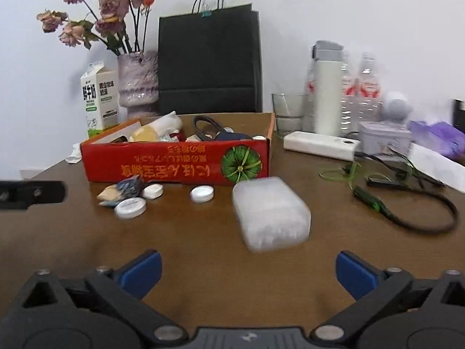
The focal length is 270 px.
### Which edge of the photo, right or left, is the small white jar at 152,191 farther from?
Right

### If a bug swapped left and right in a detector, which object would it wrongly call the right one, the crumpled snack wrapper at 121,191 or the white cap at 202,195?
The crumpled snack wrapper

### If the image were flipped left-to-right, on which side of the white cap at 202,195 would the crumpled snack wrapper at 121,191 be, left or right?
Right

